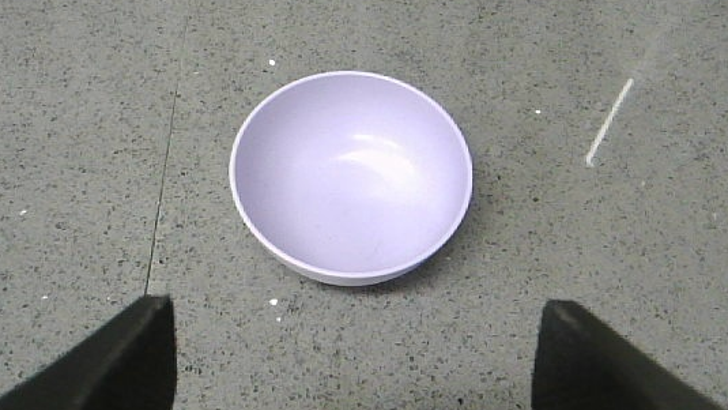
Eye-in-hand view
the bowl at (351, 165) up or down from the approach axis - down
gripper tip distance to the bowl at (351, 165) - 12 inches
